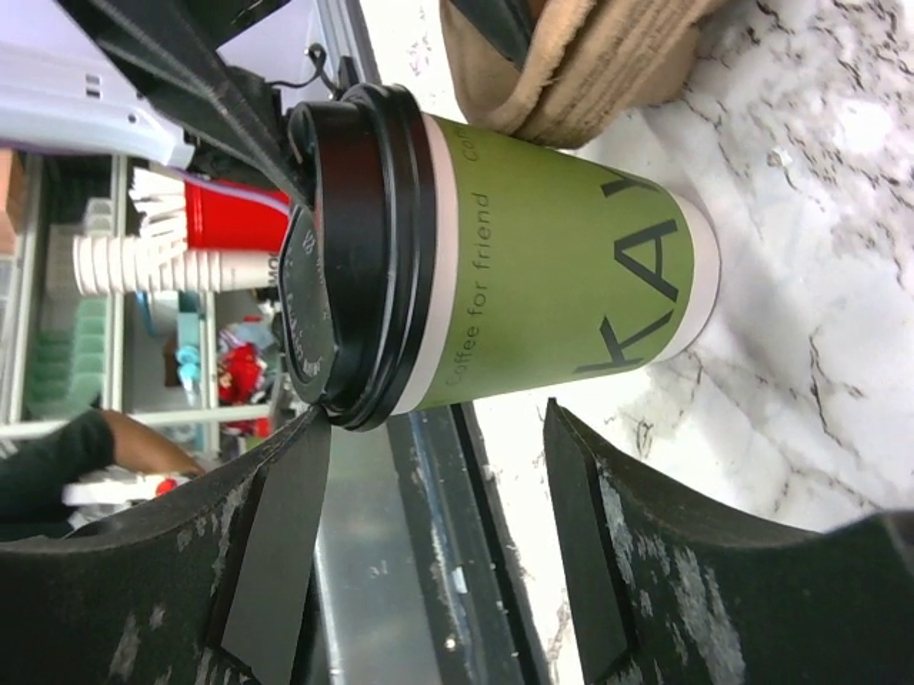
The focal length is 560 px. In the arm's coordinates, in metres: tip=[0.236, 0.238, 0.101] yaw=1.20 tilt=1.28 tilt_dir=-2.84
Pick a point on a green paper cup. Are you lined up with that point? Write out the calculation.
Green paper cup: at (471, 263)
Where the gripper would land, going straight down: (438, 419)
Error right in the picture ≈ 0.022 m
Error up in the picture ≈ 0.039 m
Picture right, in the arm's axes = (cos(yaw), sin(yaw)) = (cos(1.20), sin(1.20)) = (0.362, 0.932)
Picture up, in the arm's axes = (-sin(yaw), cos(yaw)) = (-0.932, 0.362)
Move = error right × picture right + error up × picture up = 0.022 × (0.362, 0.932) + 0.039 × (-0.932, 0.362) = (-0.028, 0.035) m
Goal = tip + move = (0.236, 0.238) + (-0.028, 0.035) = (0.208, 0.273) m
Distance to move = √((-0.028)² + 0.035²) = 0.045 m
Lined up (within 0.02 m)? 0.045 ≥ 0.02, so no
